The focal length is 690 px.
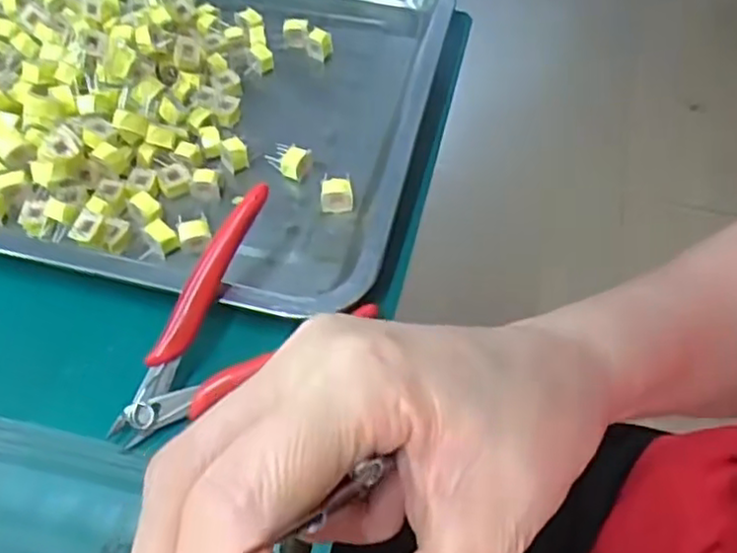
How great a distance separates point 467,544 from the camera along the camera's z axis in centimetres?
15.1

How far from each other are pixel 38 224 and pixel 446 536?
287 mm

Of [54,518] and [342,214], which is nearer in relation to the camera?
[54,518]

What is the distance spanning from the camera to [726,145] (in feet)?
5.78

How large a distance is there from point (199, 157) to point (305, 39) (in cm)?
11.7

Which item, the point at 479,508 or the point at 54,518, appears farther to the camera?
the point at 54,518

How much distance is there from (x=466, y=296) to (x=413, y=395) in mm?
2204

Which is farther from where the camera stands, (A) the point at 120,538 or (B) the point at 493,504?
(A) the point at 120,538

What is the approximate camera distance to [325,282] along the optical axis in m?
0.35

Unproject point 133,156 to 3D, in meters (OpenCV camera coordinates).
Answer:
(-0.128, -0.065, 0.377)

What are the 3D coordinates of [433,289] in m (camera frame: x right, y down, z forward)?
(0.216, 0.044, 2.291)

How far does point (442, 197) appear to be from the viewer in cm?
212.3

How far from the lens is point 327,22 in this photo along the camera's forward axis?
0.46m

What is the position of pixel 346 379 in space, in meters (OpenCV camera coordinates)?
(-0.005, 0.021, 0.144)

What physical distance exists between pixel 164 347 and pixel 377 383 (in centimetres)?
18.6

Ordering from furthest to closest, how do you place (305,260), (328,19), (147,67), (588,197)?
(588,197), (328,19), (147,67), (305,260)

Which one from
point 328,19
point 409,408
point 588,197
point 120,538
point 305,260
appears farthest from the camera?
point 588,197

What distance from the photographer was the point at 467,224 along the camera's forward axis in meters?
2.20

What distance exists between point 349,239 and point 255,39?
0.542 feet

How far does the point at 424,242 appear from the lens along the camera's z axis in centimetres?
220.5

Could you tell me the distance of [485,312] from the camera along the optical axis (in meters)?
2.39

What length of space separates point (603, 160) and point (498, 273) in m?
0.56

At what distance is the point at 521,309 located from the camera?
2.37 metres
